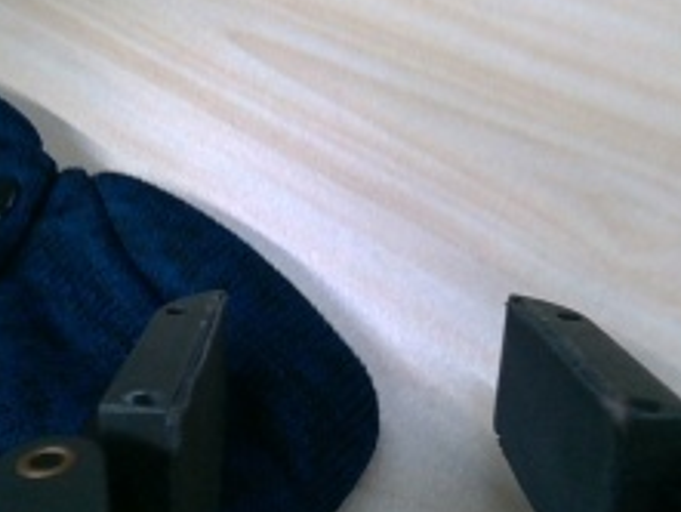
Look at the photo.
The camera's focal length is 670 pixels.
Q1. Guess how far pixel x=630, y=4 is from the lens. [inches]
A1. 6.3 in

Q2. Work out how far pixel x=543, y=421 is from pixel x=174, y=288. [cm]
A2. 5.7 cm

